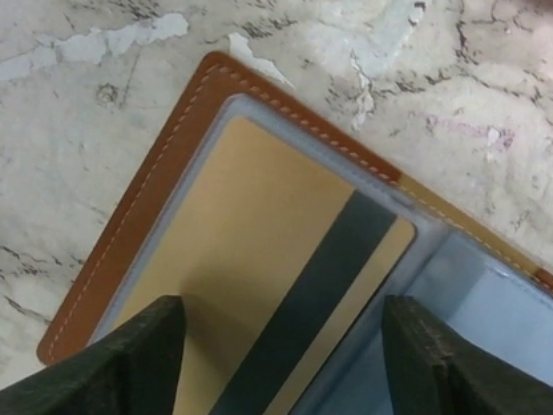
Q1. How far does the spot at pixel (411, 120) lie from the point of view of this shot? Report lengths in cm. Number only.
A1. 14.6

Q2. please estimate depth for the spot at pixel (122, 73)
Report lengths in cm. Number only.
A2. 15.7

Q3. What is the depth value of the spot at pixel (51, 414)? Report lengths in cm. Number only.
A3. 7.5

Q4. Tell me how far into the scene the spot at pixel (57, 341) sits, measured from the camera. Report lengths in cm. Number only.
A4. 17.6

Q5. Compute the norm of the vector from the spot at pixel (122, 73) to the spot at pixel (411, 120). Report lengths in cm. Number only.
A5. 7.7

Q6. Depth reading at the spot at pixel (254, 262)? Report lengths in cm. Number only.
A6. 15.0

